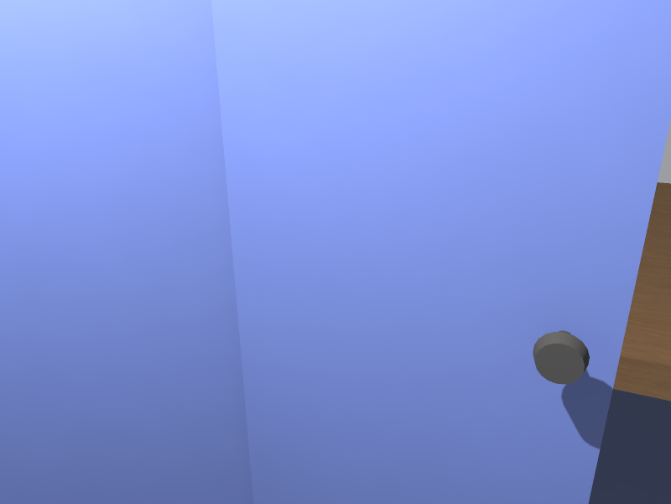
Query: closer one? the spot at (x=216, y=448) / the spot at (x=615, y=412)
Reply in plain English.
Result: Out of the spot at (x=216, y=448) and the spot at (x=615, y=412), closest to the camera is the spot at (x=216, y=448).
Query: The spot at (x=157, y=486) — depth? Reply in plain English.
Result: From the lens, the spot at (x=157, y=486) is about 0.481 m away.
Query: Which one's nearer, the spot at (x=148, y=487) or the spot at (x=161, y=72)? Reply in plain English.
Result: The nearer to the camera, of the spot at (x=148, y=487) and the spot at (x=161, y=72), is the spot at (x=161, y=72).
Query: How far into the scene is the spot at (x=127, y=407), counting from the camera? Reply in plain English.
Result: The depth of the spot at (x=127, y=407) is 0.450 m.
